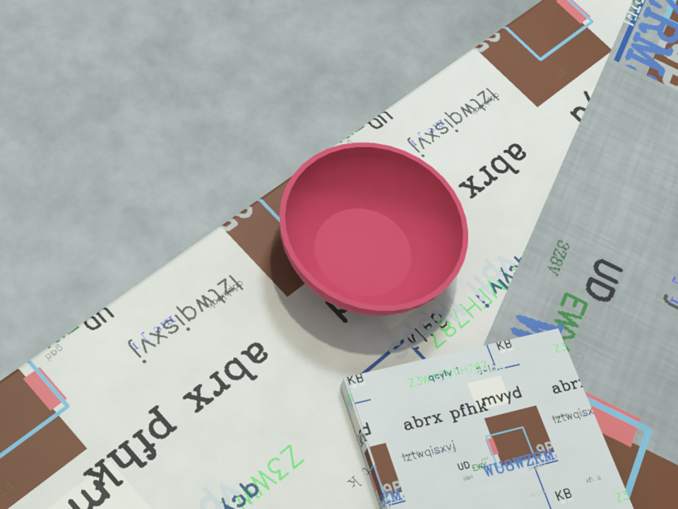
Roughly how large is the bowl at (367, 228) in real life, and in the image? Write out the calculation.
Physical size ~ 10.3 cm
Opposite edges: (280, 228), (467, 228)
Size in pixels = 467 - 280 = 187 px
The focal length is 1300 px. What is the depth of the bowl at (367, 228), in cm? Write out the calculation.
Distance = focal length * physical size / size in pixels = 1300 * 10.3 / 187 = 71.6 cm
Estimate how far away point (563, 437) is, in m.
0.69
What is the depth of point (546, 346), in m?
0.71
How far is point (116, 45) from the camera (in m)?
1.84
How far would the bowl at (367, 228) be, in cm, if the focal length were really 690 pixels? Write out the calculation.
Distance = focal length * physical size / size in pixels = 690 * 10.3 / 187 = 38.0 cm
